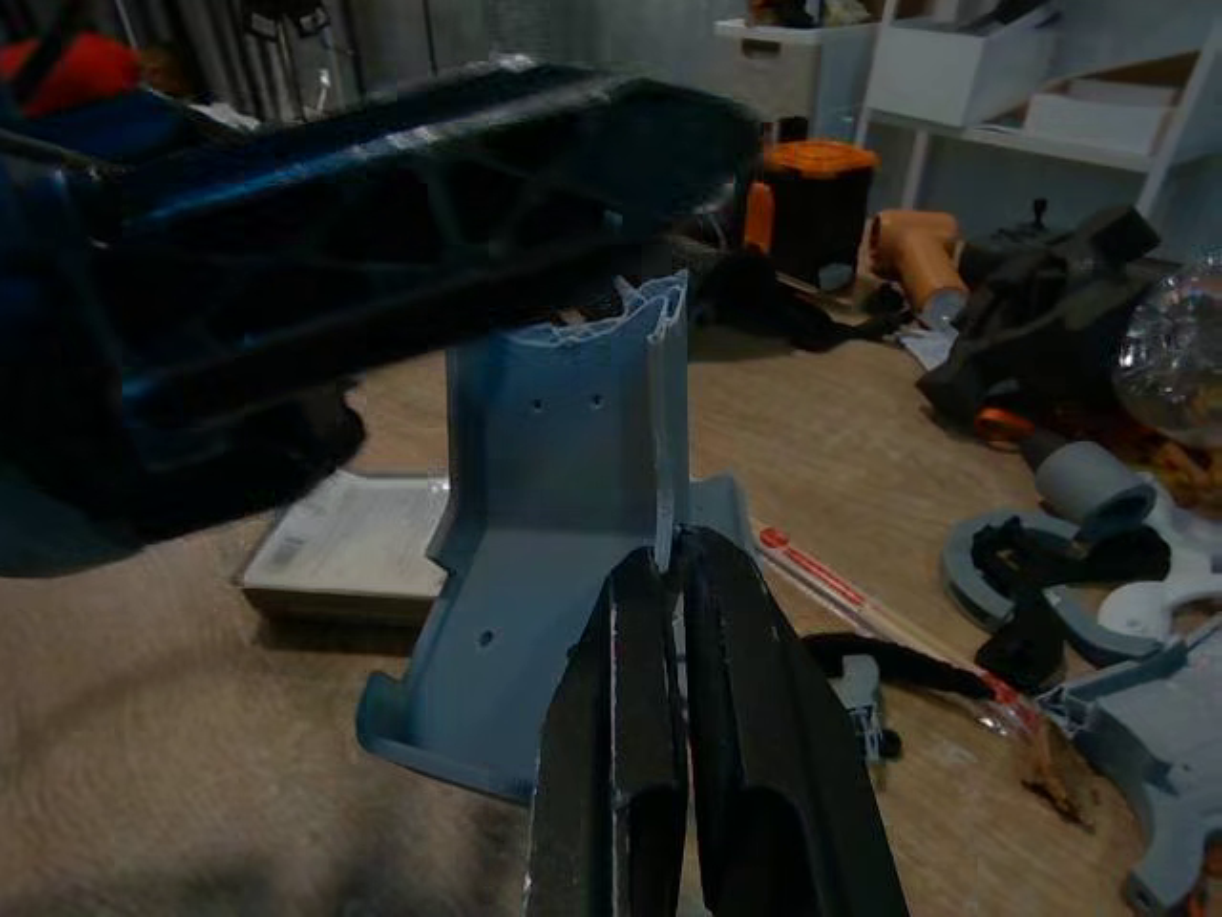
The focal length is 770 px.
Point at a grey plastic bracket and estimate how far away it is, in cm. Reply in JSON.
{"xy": [569, 411], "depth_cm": 13.9}
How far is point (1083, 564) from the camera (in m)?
0.264
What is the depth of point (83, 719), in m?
0.225
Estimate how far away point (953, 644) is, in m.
0.240
